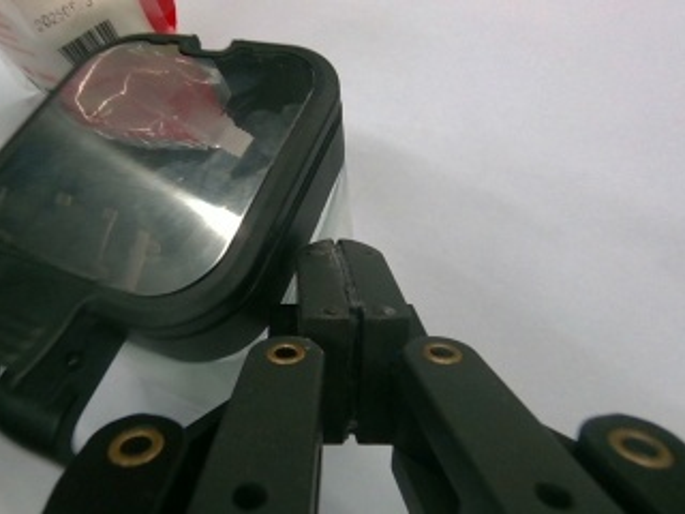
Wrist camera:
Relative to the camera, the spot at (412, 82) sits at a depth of 0.226 m.
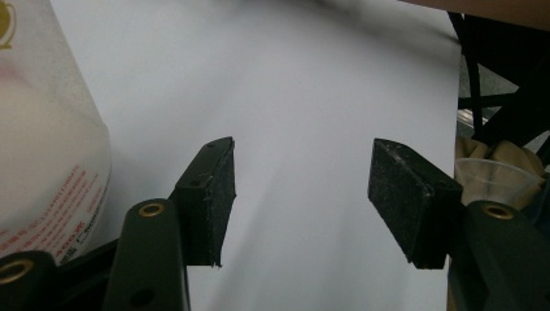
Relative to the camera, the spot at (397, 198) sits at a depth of 0.086 m.
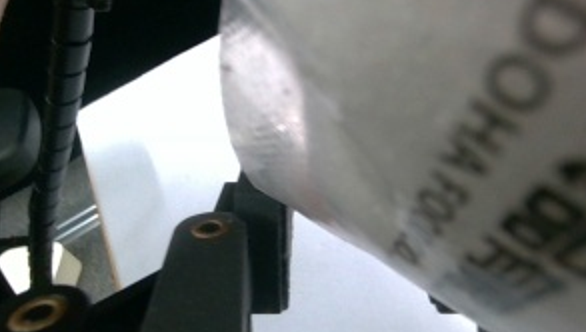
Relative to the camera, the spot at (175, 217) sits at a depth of 0.291 m.
